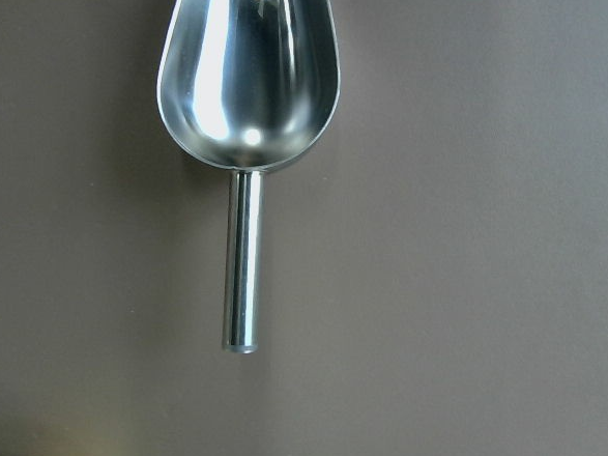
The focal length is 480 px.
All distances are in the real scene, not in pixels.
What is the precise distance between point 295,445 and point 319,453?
0.017 m

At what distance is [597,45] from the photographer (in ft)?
0.945

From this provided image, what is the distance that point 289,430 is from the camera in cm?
32.2

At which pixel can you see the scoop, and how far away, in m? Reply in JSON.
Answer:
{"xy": [245, 75], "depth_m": 0.265}

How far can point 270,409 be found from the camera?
32.2 centimetres

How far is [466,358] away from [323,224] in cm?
12.7

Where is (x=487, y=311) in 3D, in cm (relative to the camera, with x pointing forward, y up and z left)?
(30.8, -5.3, -11.7)

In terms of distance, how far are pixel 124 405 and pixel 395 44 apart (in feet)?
0.969

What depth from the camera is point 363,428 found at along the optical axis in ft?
1.050

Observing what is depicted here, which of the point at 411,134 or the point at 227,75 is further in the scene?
the point at 411,134

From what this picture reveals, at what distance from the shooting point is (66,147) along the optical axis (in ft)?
1.016

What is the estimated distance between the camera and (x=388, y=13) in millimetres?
292

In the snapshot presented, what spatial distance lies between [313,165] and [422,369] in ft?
0.493

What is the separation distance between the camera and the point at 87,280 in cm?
31.8

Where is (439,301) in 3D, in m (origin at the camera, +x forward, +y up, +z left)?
(0.309, -0.047, -0.087)

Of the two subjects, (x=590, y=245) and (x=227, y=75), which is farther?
(x=590, y=245)

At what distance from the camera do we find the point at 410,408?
31.7 centimetres
